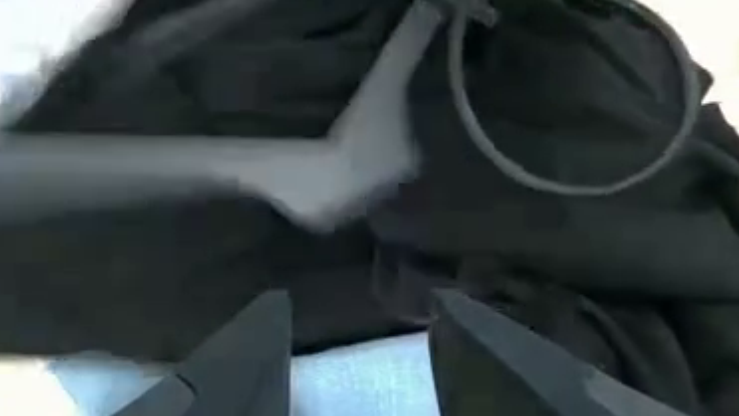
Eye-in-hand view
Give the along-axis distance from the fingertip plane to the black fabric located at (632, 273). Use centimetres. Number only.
20.2
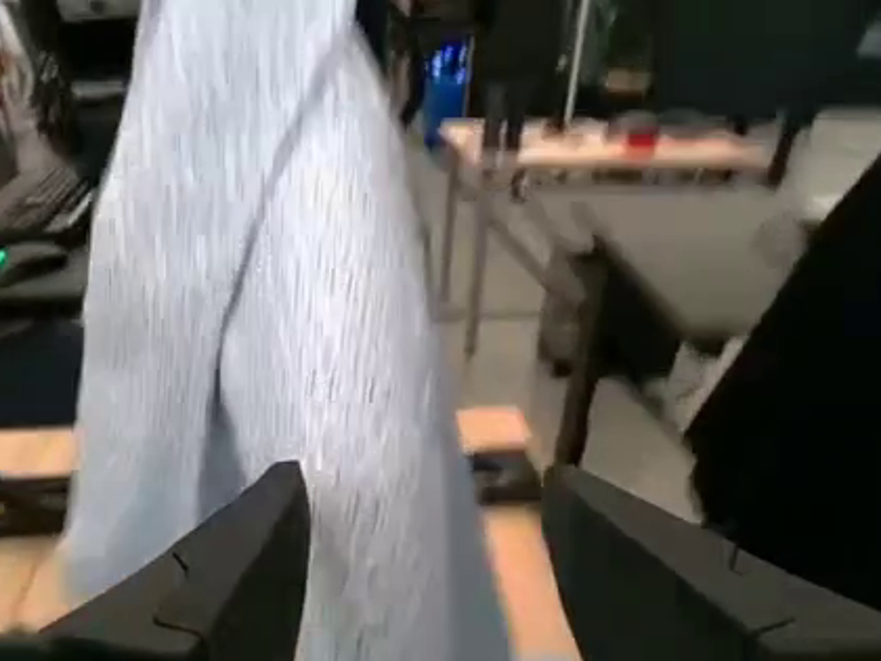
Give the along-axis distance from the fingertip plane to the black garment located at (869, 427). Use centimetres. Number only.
26.3
